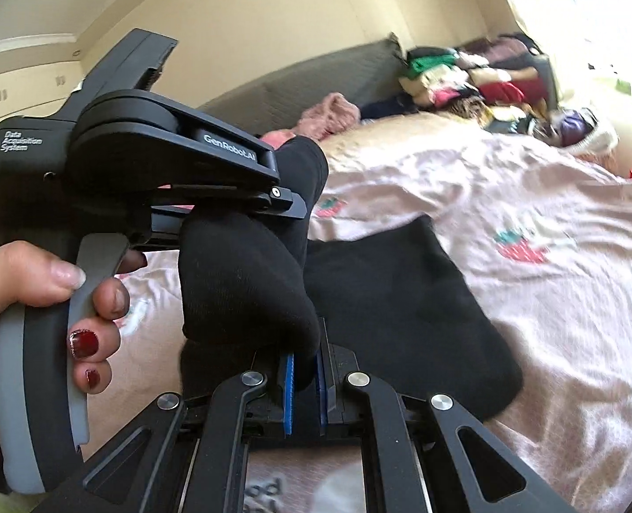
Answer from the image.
- farther object (the spot at pixel <455, 221> | the spot at pixel <470, 379>): the spot at pixel <455, 221>
- the spot at pixel <440, 343> camera distance: 149 millimetres
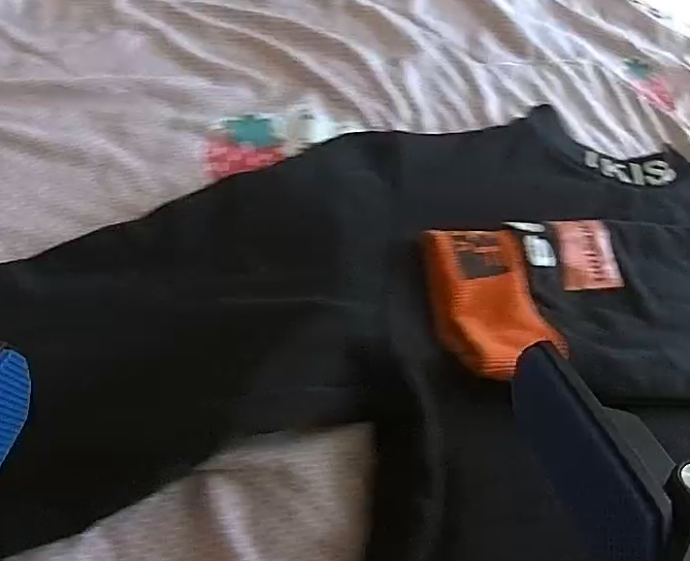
- farther object (the spot at pixel <140, 8> | the spot at pixel <279, 507>): the spot at pixel <140, 8>
- the spot at pixel <246, 419> camera distance: 209 millimetres
